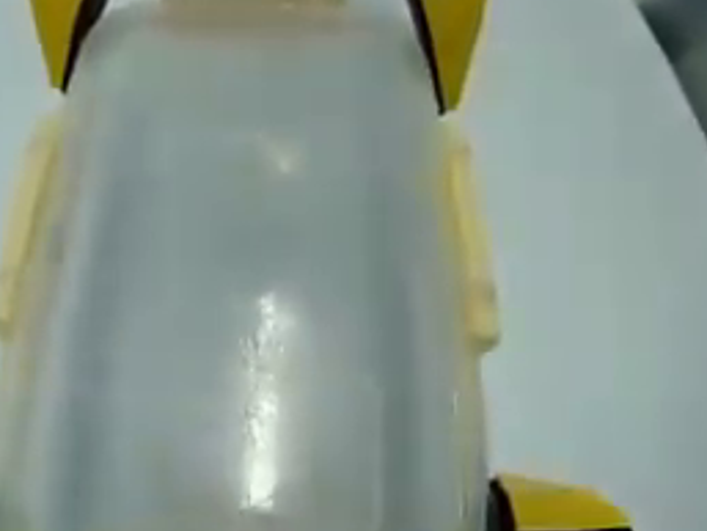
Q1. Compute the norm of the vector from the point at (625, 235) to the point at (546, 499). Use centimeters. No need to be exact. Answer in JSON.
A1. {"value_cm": 18}

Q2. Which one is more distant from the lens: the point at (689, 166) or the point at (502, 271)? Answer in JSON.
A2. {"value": "point at (689, 166)"}

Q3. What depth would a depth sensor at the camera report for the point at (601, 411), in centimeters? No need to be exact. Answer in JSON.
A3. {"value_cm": 20}

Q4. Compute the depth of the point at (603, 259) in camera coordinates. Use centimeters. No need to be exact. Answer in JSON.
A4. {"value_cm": 24}

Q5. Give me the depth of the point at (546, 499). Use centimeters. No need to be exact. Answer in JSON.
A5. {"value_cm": 10}

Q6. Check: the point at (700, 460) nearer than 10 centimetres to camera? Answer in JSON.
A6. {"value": false}

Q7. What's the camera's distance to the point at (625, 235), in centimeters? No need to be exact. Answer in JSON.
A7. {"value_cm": 24}

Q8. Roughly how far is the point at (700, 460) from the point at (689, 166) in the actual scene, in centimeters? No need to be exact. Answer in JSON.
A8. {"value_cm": 15}

